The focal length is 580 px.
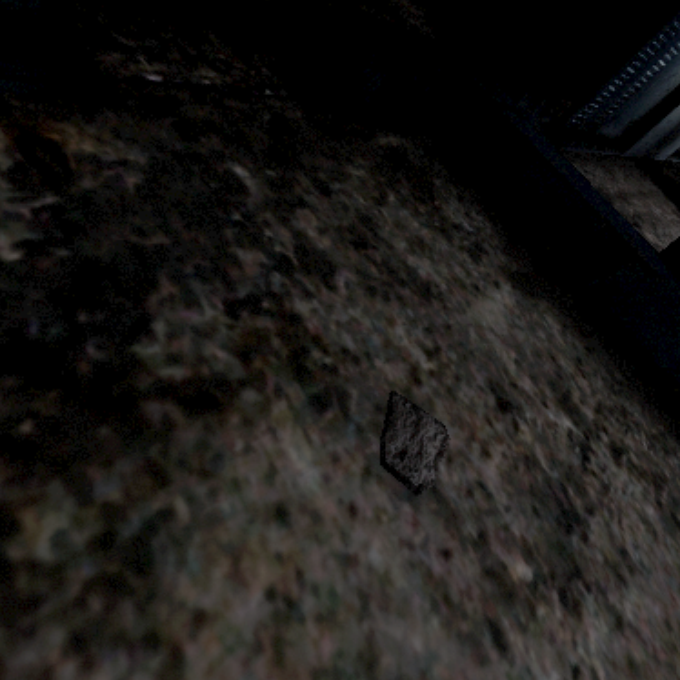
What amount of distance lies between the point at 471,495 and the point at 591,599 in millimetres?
279

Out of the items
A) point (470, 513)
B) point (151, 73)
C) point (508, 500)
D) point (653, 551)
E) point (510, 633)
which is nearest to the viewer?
point (510, 633)

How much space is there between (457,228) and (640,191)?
282cm

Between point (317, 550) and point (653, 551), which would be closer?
point (317, 550)

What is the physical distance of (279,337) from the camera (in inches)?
37.7

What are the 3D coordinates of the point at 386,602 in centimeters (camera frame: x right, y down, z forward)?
(6, 33, 81)

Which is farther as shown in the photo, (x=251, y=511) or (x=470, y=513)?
(x=470, y=513)

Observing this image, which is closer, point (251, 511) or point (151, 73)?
point (251, 511)

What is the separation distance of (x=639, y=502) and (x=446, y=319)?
0.59 m

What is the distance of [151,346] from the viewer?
2.65 ft

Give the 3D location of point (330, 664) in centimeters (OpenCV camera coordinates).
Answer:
(-1, 36, 72)

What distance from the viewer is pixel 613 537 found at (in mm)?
1202

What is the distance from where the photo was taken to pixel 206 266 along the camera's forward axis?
947 mm

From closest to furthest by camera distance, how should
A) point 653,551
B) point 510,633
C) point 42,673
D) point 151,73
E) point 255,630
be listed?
point 42,673, point 255,630, point 510,633, point 151,73, point 653,551

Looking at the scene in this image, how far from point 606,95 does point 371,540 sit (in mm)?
3085

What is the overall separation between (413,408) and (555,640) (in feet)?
1.31

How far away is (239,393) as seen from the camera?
0.85 metres

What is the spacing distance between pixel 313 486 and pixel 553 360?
888 mm

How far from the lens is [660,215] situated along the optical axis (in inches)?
144

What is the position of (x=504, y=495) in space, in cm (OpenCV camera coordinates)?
(30, 27, 107)

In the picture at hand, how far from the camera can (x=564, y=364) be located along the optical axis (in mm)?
1518

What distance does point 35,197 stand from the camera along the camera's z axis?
2.70 feet

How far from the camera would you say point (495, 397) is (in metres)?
1.23
